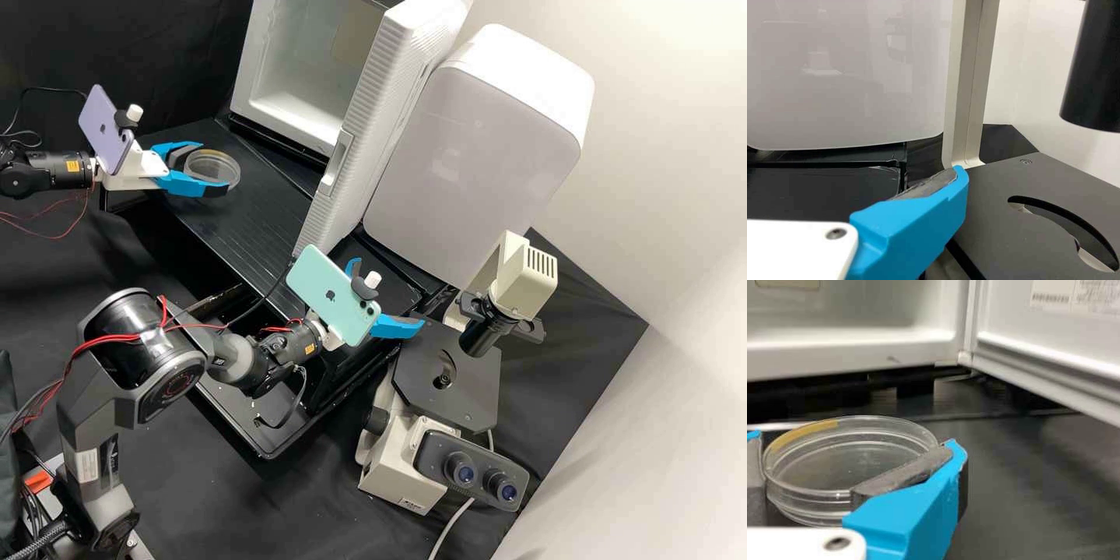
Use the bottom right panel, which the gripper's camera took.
Compare the depth of the white incubator seen at (x=845, y=317) and the spot at pixel (x=860, y=354); which is closer to the camera?

spot at pixel (x=860, y=354)

From the camera, how far is the spot at pixel (x=992, y=304)? Measure in centimetres.

44.6

Find the distance between the spot at pixel (x=809, y=355) and the camera. Measure in centimetres.

39.3

So how far away from us is the spot at pixel (x=1037, y=442) in this picture? Measure in centimetres.

35.5

For this image, is the spot at pixel (x=1109, y=345) less than 20 centimetres away from the camera? Reply YES or NO.

NO

What distance is the spot at pixel (x=836, y=282) from the camera at? Measure in centimetres.

68.3

